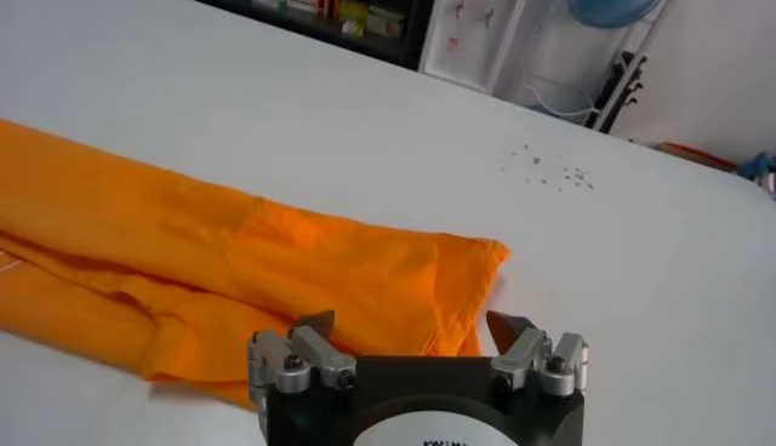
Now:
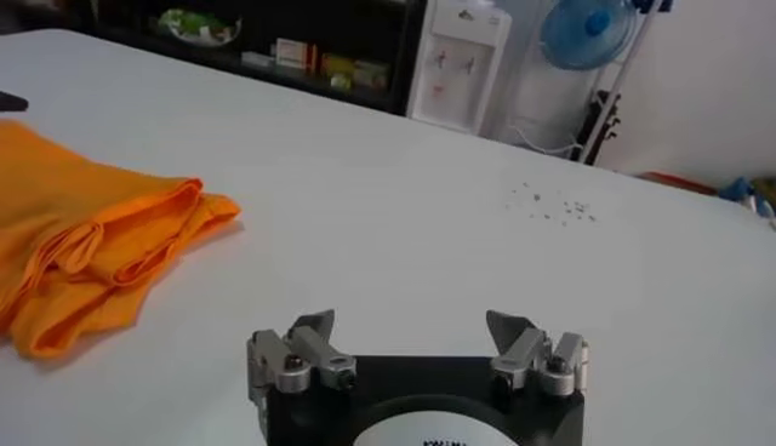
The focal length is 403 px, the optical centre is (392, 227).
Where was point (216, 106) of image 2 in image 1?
[214, 47]
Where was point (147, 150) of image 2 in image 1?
[139, 91]
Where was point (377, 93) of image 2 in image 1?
[390, 43]
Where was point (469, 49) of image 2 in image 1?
[489, 1]
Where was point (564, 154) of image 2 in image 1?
[580, 119]
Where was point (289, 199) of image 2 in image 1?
[281, 149]
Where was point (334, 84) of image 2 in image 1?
[345, 30]
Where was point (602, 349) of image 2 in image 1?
[579, 317]
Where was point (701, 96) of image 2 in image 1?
[733, 63]
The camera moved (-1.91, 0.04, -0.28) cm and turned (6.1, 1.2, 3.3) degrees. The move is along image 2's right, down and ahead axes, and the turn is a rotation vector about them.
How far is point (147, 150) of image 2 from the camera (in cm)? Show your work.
In image 1: (139, 91)
Lens distortion: small
Corrected for the turn = (139, 91) rotated by (-6.1, -1.2, -3.3) degrees = (128, 150)
Shift in x = 128 - 147 = -19 px
Pixels from centre = 128 - 392 = -264 px
Depth = (focal length × move right - pixels from centre × move ahead) / shift = (403 × (-1.91) - (-264) × (-0.28)) / (-19) = (-769.73 - 73.92) / (-19) = -843.65 / (-19) = 44.4 cm
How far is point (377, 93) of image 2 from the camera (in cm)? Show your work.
In image 1: (390, 43)
Lens distortion: small
Corrected for the turn = (390, 43) rotated by (-6.1, -1.2, -3.3) degrees = (373, 93)
Shift in x = 373 - 377 = -4 px, too small to triangulate
Depth by eye ≈ 171.7 cm
